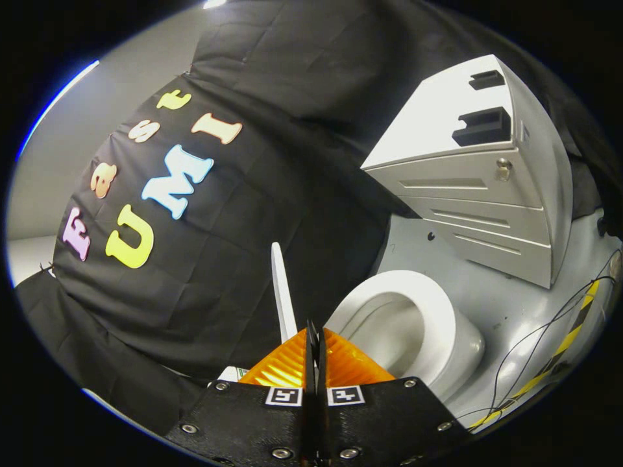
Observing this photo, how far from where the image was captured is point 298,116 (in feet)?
3.343

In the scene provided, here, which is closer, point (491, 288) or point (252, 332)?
point (491, 288)

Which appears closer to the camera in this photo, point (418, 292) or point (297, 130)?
point (418, 292)

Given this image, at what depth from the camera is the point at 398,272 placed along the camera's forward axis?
39.4 centimetres

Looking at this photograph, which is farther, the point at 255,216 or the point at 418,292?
the point at 255,216

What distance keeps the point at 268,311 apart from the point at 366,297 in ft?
2.554

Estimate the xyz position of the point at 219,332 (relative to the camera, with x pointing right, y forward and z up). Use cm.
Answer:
(-50.1, 95.0, -60.0)

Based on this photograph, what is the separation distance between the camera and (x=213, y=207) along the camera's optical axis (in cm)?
99.9

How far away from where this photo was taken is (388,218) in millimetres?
1428

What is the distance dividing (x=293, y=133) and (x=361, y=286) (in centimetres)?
102.6

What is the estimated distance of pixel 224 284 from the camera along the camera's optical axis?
3.245 ft

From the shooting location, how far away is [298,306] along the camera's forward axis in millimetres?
1116

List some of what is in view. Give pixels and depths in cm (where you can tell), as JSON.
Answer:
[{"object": "pale wall", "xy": [111, 111]}, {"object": "thin white toilet lid", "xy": [283, 292]}, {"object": "small round lock", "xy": [502, 164]}, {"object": "pale grey floor", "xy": [502, 304]}, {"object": "white round toilet bowl", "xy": [411, 323]}, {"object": "grey metal drawer cabinet", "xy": [469, 188], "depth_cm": 26.3}]

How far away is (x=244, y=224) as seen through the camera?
3.440 ft

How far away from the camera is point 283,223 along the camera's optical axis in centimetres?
111.8

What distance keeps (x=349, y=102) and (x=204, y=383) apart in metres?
1.951

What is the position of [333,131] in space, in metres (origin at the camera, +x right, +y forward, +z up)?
(0.116, 1.070, 0.659)

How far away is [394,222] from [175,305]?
4.947 ft
